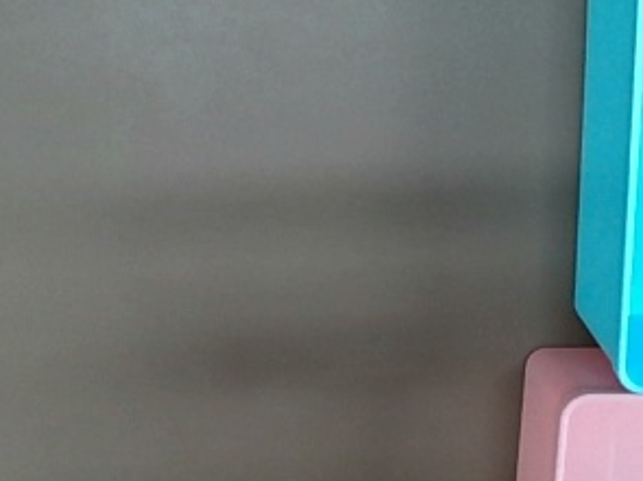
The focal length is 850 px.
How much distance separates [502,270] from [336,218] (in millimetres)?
109

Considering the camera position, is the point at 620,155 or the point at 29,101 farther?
the point at 29,101

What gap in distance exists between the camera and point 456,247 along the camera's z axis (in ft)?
1.73

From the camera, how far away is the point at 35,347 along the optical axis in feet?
1.74

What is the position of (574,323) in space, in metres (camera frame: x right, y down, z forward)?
(0.161, 0.053, 0.539)

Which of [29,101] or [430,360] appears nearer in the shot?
[29,101]

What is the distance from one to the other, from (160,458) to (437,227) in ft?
0.77

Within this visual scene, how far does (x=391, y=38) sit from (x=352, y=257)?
0.438 feet

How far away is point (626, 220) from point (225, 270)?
0.23m

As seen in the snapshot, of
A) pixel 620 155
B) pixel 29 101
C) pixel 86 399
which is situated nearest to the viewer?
pixel 620 155

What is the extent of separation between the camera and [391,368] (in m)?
0.54

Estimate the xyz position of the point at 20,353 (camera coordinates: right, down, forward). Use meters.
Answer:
(-0.192, 0.072, 0.530)

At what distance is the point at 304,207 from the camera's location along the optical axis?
0.52 metres

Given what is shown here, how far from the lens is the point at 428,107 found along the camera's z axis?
19.99 inches

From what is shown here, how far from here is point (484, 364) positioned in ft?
1.78

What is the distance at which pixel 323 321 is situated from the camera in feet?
1.75

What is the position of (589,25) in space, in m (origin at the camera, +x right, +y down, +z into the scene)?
(0.154, -0.124, 0.493)

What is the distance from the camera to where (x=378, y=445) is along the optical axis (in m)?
0.55

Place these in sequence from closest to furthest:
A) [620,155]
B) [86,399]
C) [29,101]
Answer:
[620,155] < [29,101] < [86,399]

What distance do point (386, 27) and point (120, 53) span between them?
0.16 m

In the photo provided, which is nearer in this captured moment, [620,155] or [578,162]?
[620,155]

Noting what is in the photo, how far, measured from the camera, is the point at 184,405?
1.774 ft

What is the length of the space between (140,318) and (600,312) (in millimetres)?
276
